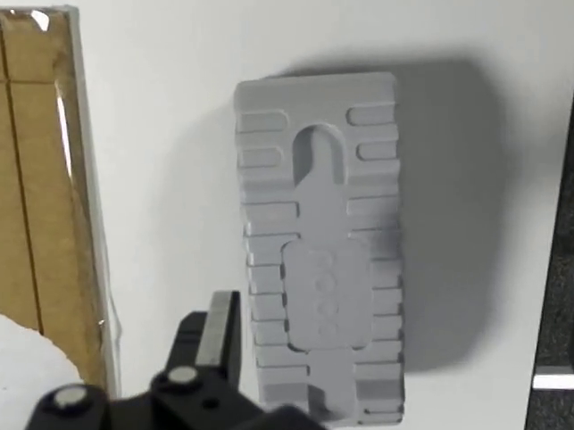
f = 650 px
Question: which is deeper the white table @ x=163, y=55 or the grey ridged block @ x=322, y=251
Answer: white table

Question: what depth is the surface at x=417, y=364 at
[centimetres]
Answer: 28.0

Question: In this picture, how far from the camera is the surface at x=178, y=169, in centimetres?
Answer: 26.1

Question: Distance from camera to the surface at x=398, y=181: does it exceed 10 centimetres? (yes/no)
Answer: Yes

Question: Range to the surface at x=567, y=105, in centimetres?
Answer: 24.3

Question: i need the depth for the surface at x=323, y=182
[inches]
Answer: 8.0

